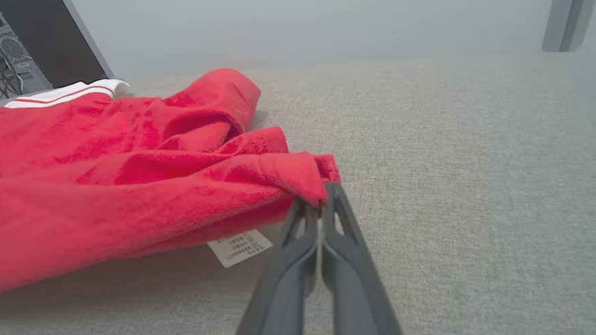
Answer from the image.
What's the camera's distance to the spot at [11, 88], in millimetres?
In this image, the depth of the spot at [11, 88] is roughly 1099 mm.
What's the camera's distance to the spot at [493, 270], in millimetres?
In this image, the depth of the spot at [493, 270] is roughly 146 mm.
What's the camera's distance to the spot at [338, 12], in millimetres?
In this image, the depth of the spot at [338, 12] is roughly 588 mm.
What's the camera's distance to the spot at [94, 333], in millimetres?
In this image, the depth of the spot at [94, 333] is roughly 170 mm.
